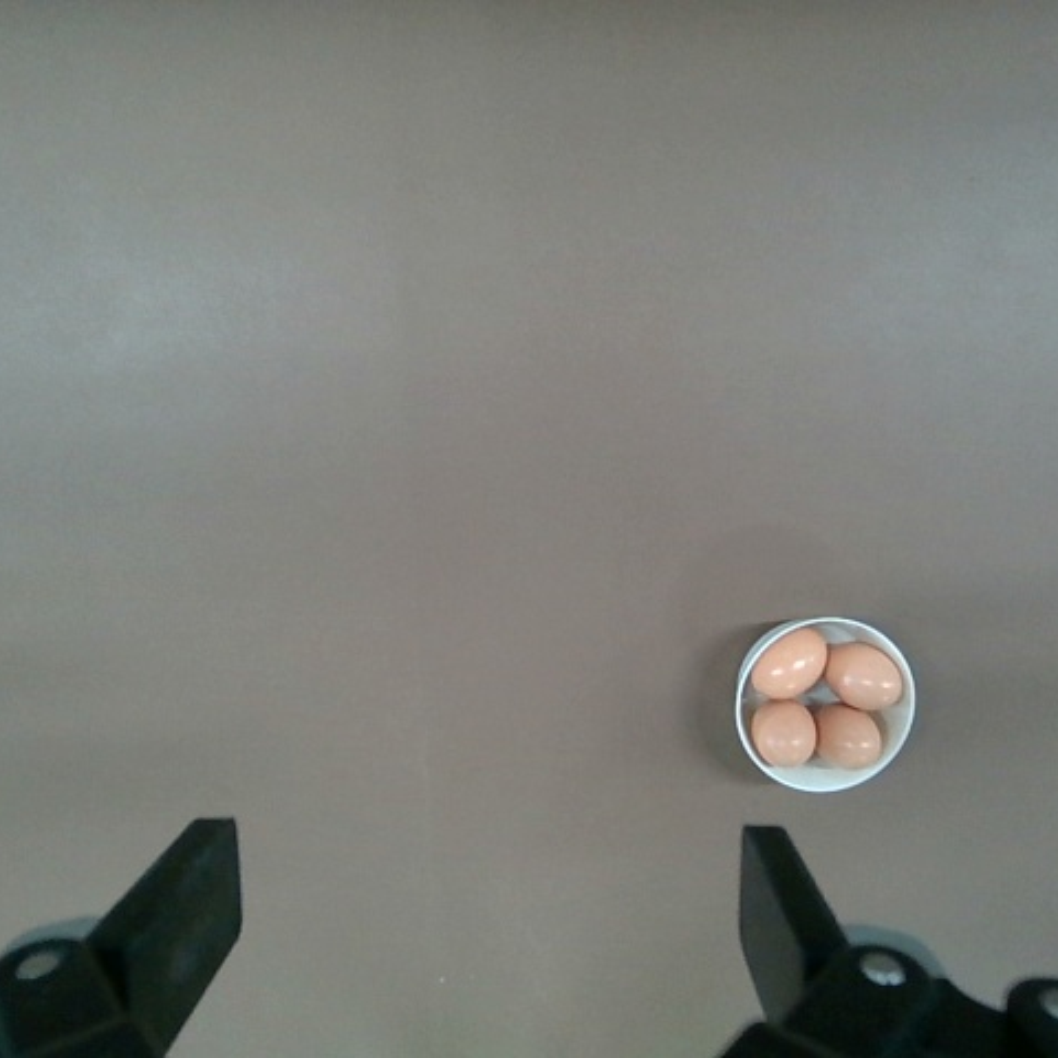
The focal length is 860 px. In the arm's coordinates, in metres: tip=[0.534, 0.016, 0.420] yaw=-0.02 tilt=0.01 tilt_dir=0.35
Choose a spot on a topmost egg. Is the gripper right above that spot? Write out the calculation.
Topmost egg: at (785, 671)
Going straight down, the gripper lands at: (526, 550)
Gap right in the picture ≈ 0.171 m
Gap up in the picture ≈ -0.078 m
Picture right, in the arm's axes = (cos(yaw), sin(yaw)) = (cos(-0.02), sin(-0.02)) = (1.000, -0.020)
Picture up, in the arm's axes = (-sin(yaw), cos(yaw)) = (0.020, 1.000)
Move = gap right * picture right + gap up * picture up = 0.171 * (1.000, -0.020) + (-0.078) * (0.020, 1.000) = (0.169, -0.081) m
Target = tip + move = (0.534, 0.016) + (0.169, -0.081) = (0.703, -0.065) m
Length of the move = sqrt(0.169^2 + (-0.081)^2) = 0.187 m
Lined up (within 0.02 m)? 0.187 >= 0.02, so no
